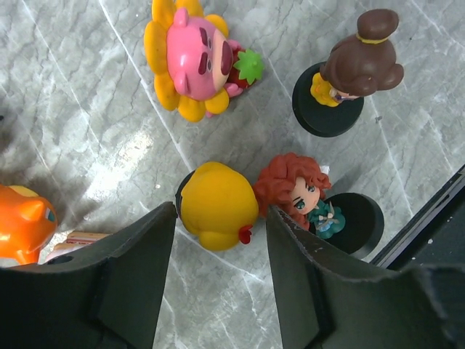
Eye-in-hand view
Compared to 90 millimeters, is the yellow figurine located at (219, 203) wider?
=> no
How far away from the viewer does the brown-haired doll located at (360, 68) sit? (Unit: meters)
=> The depth is 0.127 meters.
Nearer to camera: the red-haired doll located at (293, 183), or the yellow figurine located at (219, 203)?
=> Pretty sure it's the yellow figurine.
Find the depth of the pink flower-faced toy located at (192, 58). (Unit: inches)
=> Its depth is about 4.7 inches.
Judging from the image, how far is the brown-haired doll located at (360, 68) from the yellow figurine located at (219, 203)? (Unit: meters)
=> The distance is about 0.088 meters.
